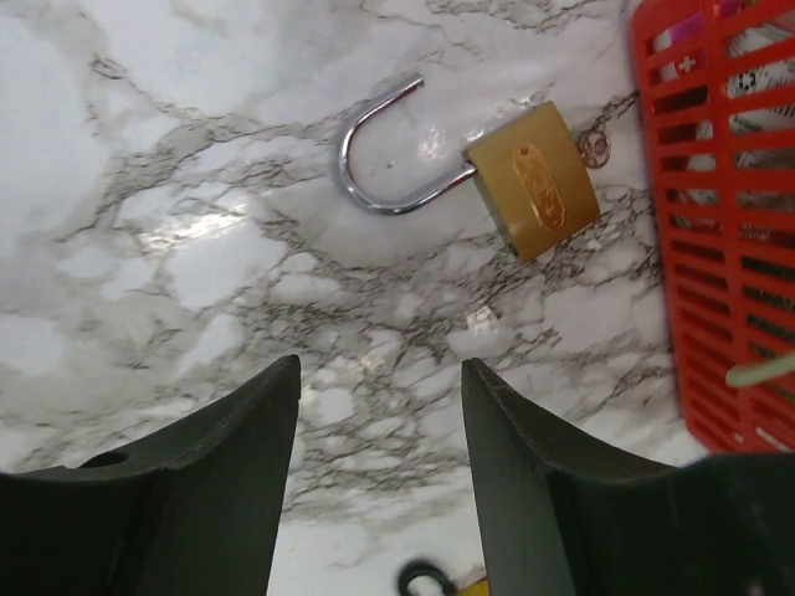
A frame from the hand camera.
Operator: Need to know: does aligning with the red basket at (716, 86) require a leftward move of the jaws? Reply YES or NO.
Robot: NO
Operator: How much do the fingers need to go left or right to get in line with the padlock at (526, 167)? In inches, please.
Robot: Roughly 2.7 inches right.
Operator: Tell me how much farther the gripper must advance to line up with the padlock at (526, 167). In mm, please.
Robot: That'd be 124 millimeters.
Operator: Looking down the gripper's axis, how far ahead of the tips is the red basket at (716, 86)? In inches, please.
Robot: 4.4 inches in the pointing direction.
